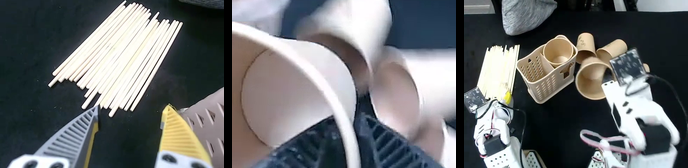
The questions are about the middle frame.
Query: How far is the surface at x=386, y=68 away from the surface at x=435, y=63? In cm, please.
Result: 5 centimetres.
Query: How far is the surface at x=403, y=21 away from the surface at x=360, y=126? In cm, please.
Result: 37 centimetres.
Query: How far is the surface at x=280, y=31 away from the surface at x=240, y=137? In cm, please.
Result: 25 centimetres.
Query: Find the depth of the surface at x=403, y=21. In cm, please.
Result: 48 centimetres.
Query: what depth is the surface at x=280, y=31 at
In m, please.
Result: 0.42 metres.
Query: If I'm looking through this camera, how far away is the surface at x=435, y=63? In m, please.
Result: 0.35 metres.
